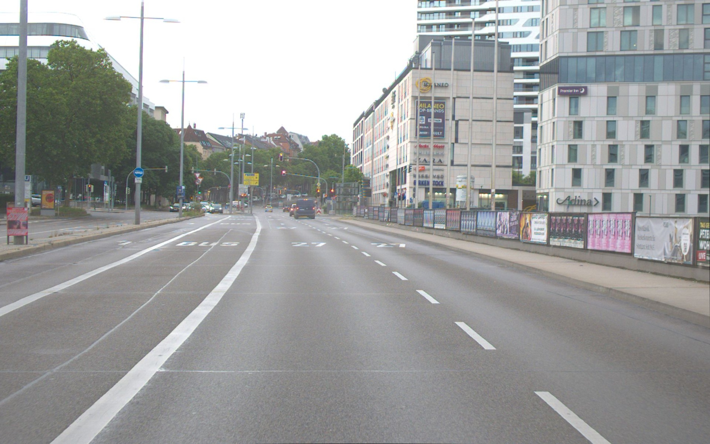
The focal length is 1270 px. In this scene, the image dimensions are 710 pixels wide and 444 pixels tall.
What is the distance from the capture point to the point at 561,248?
35278 mm

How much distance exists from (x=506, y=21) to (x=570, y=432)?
3899cm

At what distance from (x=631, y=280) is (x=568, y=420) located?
14626 mm

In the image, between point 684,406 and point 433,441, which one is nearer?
point 433,441

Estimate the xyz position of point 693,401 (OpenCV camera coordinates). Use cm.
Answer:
(266, 142, 989)

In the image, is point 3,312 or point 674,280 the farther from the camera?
point 674,280

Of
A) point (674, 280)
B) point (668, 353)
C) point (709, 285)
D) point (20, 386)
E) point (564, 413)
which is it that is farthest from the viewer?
point (674, 280)

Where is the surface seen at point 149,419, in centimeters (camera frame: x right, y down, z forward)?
(-144, 142, 895)

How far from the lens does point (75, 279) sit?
24113 millimetres

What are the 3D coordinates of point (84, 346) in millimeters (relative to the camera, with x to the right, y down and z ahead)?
(-2848, 1358, 13475)

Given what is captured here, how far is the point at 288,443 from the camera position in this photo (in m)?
7.95

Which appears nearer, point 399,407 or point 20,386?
point 399,407

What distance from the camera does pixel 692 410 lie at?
9476mm

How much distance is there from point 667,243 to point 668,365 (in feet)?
45.4

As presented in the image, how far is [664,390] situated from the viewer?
1041 centimetres

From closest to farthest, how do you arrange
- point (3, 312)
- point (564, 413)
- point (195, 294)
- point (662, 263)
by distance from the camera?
point (564, 413) → point (3, 312) → point (195, 294) → point (662, 263)

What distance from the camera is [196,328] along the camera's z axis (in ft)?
49.5

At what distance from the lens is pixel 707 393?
10.3m

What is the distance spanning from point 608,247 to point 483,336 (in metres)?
16.1

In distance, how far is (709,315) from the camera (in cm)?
1650

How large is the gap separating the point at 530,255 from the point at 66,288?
15131mm

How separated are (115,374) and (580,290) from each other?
1236 cm

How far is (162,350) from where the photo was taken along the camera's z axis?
13.0 m
